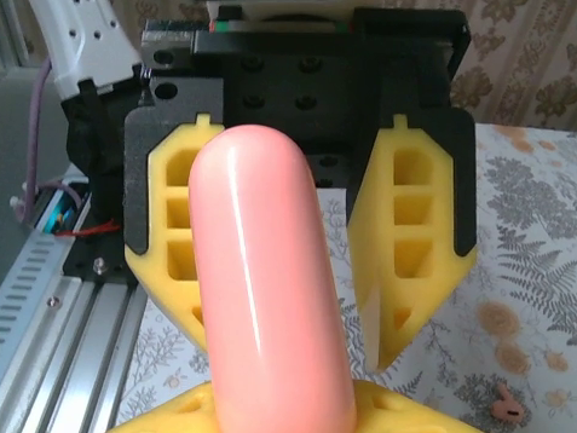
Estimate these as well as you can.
viewer distance to the point at x=347, y=119	15.8 cm
the point at x=251, y=169 distance from the point at x=194, y=286	5.6 cm
depth gap the point at x=71, y=413 vs the point at x=151, y=105	20.4 cm
the point at x=151, y=105 / the point at x=71, y=413 distance	29.4 cm
nearer the camera, the point at x=251, y=169 or the point at x=194, y=286	the point at x=251, y=169
the point at x=306, y=29 camera range	14.0 cm
